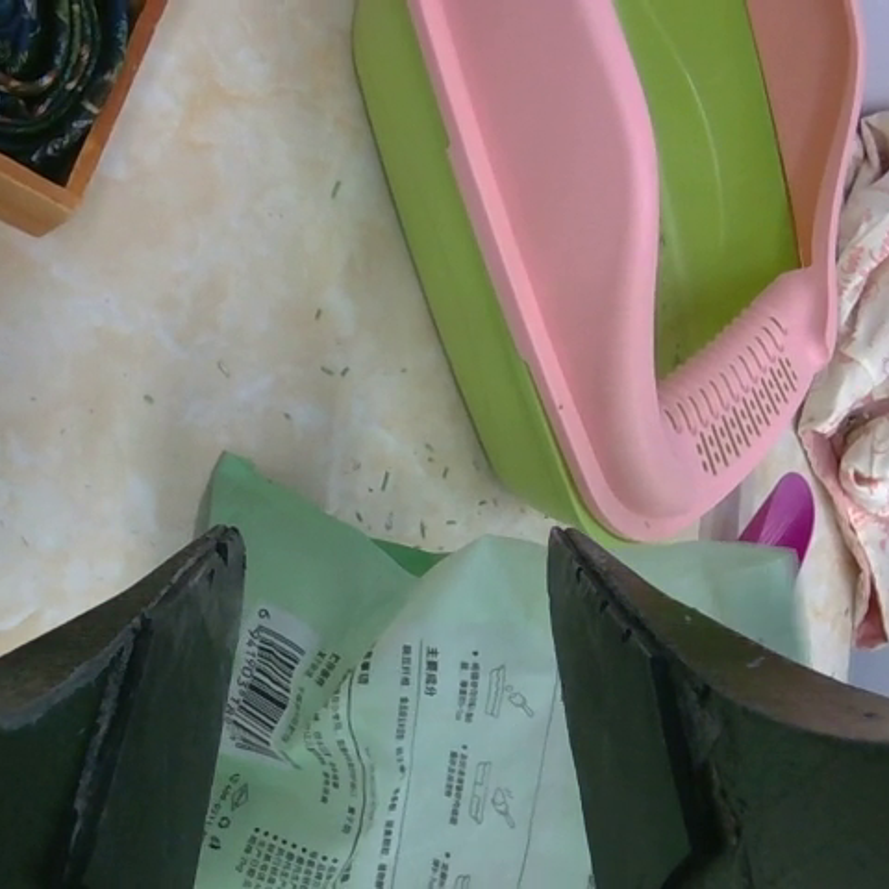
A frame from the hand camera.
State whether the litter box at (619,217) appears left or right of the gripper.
Right.
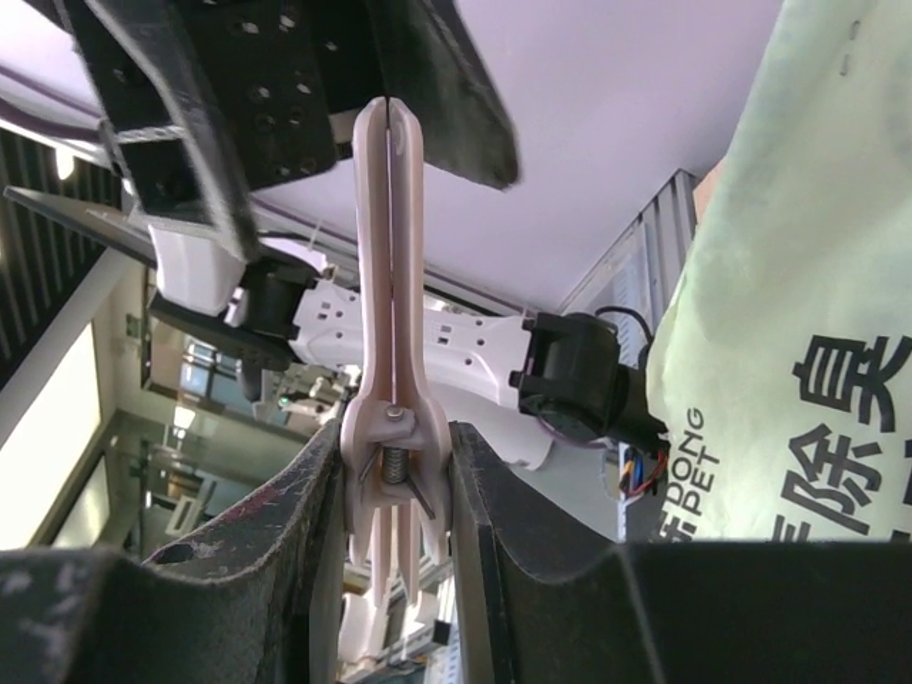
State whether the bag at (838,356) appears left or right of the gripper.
Right.
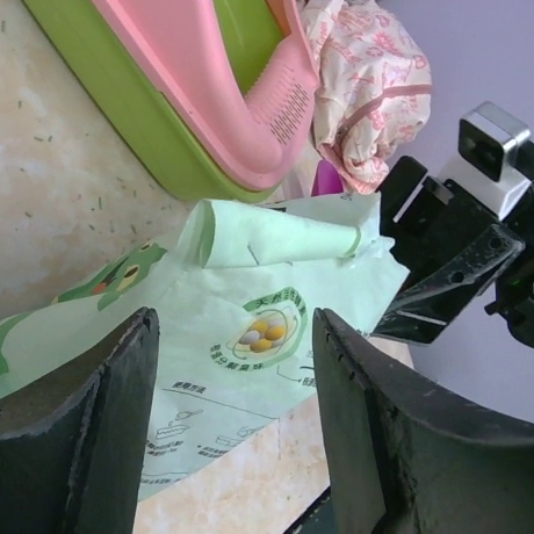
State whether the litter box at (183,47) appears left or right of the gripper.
Left.
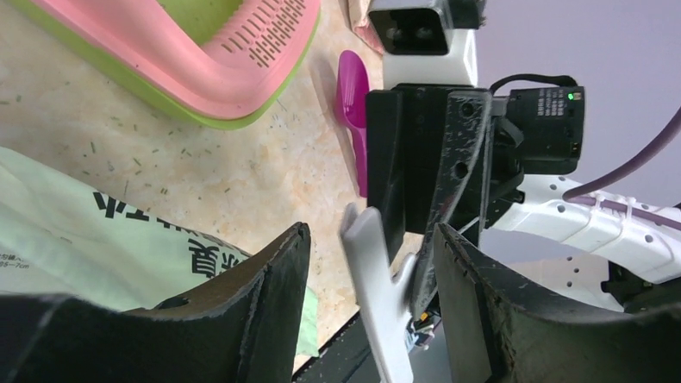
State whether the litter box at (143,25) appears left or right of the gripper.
Left.
